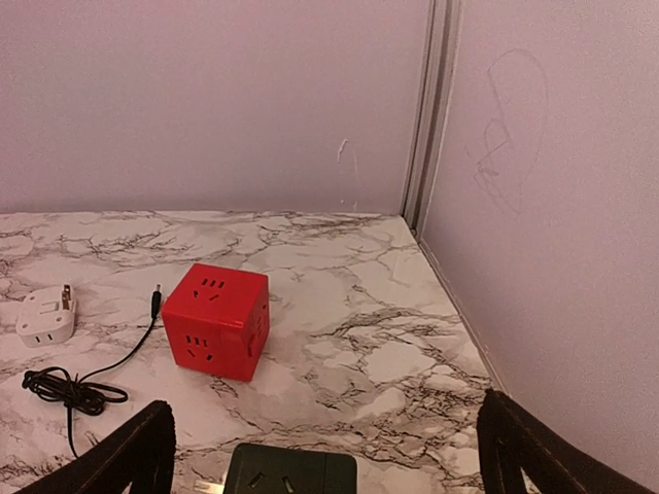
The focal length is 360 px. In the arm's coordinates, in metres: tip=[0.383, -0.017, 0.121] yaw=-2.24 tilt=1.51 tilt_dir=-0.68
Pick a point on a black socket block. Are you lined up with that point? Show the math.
Black socket block: pixel (290, 471)
Spot straight below the gripper: below the image
Error right in the image ~ -0.009 m
Error up in the image ~ 0.010 m
Image right, in the arm's axes = (cos(yaw), sin(yaw)) = (cos(-2.24), sin(-2.24)) = (-0.620, -0.784)
Image up, in the arm's axes = (-sin(yaw), cos(yaw)) = (0.784, -0.620)
Move = error right * image right + error up * image up = -0.009 * (-0.620, -0.784) + 0.010 * (0.784, -0.620) = (0.013, 0.001) m
Goal = tip + move = (0.383, -0.017) + (0.013, 0.001) = (0.396, -0.016) m
Length of the move = sqrt(0.013**2 + 0.001**2) = 0.013 m
Lined up (within 0.02 m)? 0.013 < 0.02, so yes
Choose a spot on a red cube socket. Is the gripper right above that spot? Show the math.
Red cube socket: pixel (218, 321)
Spot straight below the gripper: below the image
Error right in the image ~ -0.060 m
Error up in the image ~ 0.103 m
Image right, in the arm's axes = (cos(yaw), sin(yaw)) = (cos(-2.24), sin(-2.24)) = (-0.620, -0.784)
Image up, in the arm's axes = (-sin(yaw), cos(yaw)) = (0.784, -0.620)
Move = error right * image right + error up * image up = -0.060 * (-0.620, -0.784) + 0.103 * (0.784, -0.620) = (0.118, -0.017) m
Goal = tip + move = (0.383, -0.017) + (0.118, -0.017) = (0.501, -0.034) m
Length of the move = sqrt(0.118**2 + (-0.017)**2) = 0.119 m
Lined up (within 0.02 m)? 0.119 >= 0.02, so no
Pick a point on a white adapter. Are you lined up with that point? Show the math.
White adapter: pixel (46, 314)
Spot straight below the gripper: below the image
Error right in the image ~ -0.235 m
Error up in the image ~ 0.128 m
Image right, in the arm's axes = (cos(yaw), sin(yaw)) = (cos(-2.24), sin(-2.24)) = (-0.620, -0.784)
Image up, in the arm's axes = (-sin(yaw), cos(yaw)) = (0.784, -0.620)
Move = error right * image right + error up * image up = -0.235 * (-0.620, -0.784) + 0.128 * (0.784, -0.620) = (0.246, 0.105) m
Goal = tip + move = (0.383, -0.017) + (0.246, 0.105) = (0.629, 0.088) m
Length of the move = sqrt(0.246**2 + 0.105**2) = 0.267 m
Lined up (within 0.02 m)? 0.267 >= 0.02, so no
